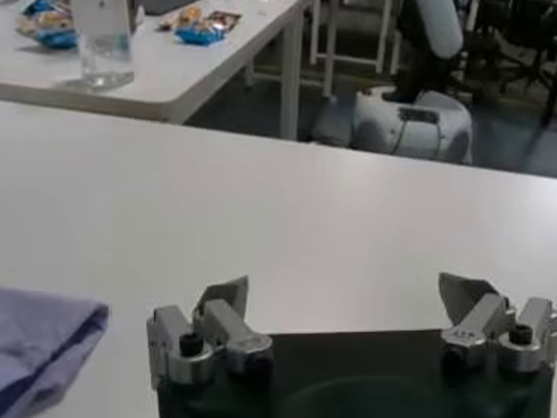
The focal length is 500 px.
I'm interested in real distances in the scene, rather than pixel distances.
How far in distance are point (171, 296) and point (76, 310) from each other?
6.0cm

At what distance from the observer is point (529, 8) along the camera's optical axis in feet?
10.332

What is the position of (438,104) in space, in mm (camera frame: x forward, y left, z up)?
(2282, -757, 493)

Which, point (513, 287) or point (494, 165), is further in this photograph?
point (494, 165)

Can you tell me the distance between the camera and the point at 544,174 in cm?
229.4

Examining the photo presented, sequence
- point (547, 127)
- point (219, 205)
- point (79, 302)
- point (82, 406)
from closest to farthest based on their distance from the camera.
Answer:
point (82, 406) < point (79, 302) < point (219, 205) < point (547, 127)

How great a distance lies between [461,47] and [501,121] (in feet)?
3.277

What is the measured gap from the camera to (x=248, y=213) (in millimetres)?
466

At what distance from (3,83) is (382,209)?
21.73 inches

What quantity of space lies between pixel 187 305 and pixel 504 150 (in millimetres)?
2538

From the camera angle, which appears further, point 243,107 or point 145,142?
point 243,107

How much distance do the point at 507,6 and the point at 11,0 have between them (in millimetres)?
3113

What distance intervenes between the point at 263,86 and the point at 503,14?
1.730m

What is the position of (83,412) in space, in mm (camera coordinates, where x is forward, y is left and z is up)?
(290, 104, -111)

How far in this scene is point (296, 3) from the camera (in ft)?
4.874

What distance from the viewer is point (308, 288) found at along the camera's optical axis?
0.377 meters

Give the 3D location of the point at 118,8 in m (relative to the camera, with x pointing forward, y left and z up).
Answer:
(0.702, 0.207, 0.266)

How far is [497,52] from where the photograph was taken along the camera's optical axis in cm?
323.0

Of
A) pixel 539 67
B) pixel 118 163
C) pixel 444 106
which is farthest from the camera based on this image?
pixel 539 67

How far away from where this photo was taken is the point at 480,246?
0.425 metres

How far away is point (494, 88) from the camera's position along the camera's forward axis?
337.2 cm

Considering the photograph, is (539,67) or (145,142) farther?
(539,67)

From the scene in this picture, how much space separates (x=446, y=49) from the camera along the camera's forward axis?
2.039m
